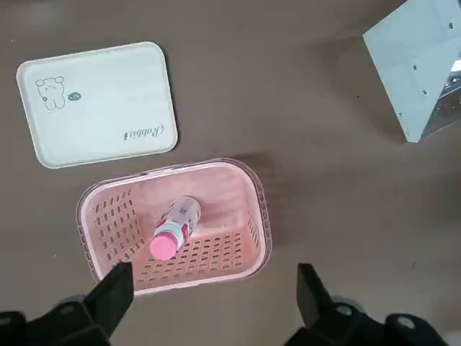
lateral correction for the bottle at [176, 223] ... 0.08m to the left.
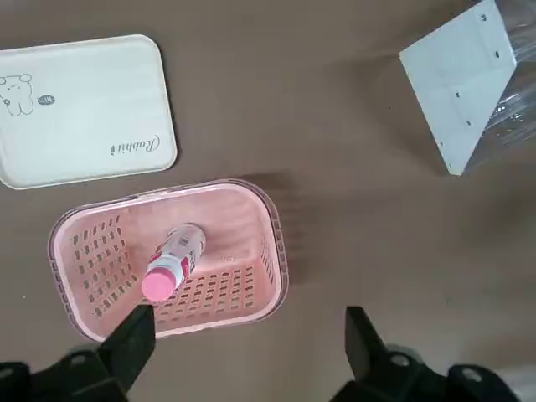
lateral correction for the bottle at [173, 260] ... 0.12m to the left.
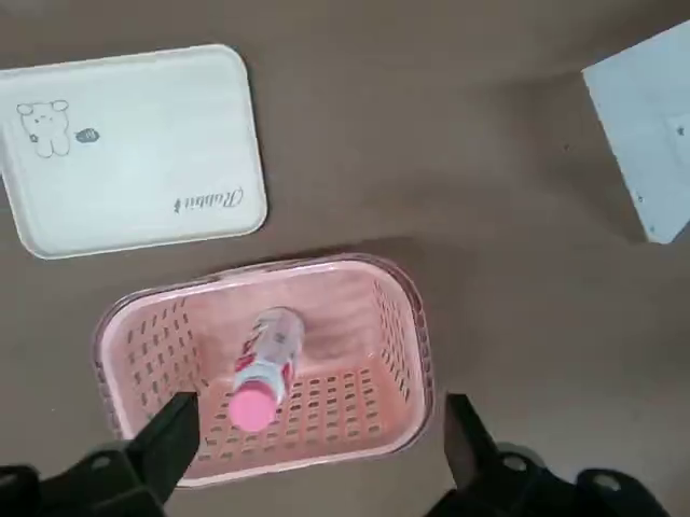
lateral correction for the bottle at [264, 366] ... 0.07m to the left.
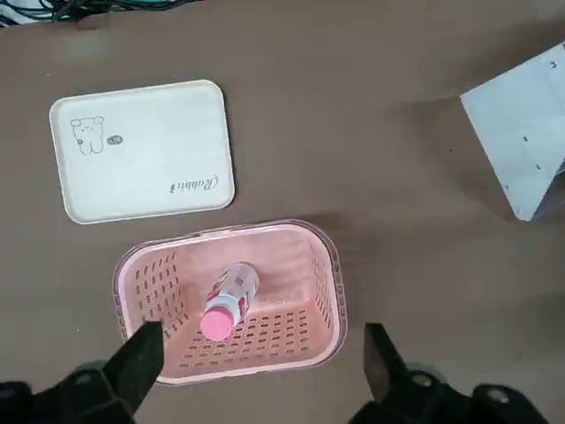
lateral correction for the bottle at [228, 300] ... 0.07m to the left.
